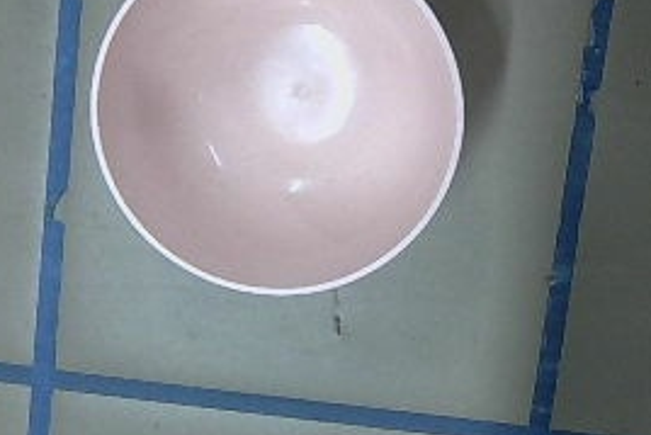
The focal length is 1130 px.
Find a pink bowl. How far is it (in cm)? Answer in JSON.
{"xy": [275, 93], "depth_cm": 50.4}
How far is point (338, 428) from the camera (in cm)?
53.8
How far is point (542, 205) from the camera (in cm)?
51.9
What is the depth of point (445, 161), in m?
0.451
